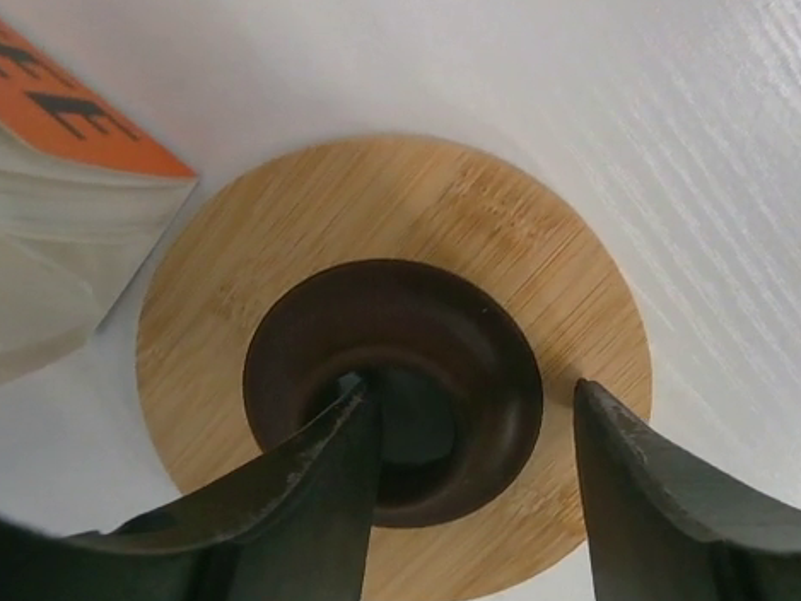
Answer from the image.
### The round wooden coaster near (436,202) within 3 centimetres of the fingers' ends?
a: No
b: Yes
a

